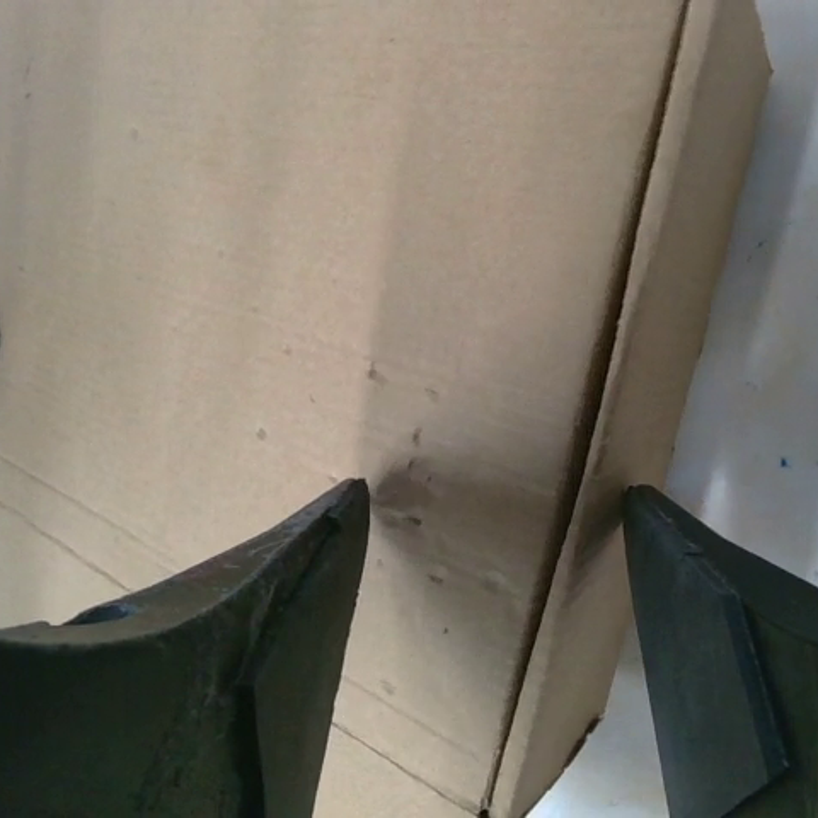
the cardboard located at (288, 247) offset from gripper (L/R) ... 0.048 m left
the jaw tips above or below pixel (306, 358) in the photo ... below
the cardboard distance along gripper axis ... 0.052 m
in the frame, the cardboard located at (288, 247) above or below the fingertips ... above
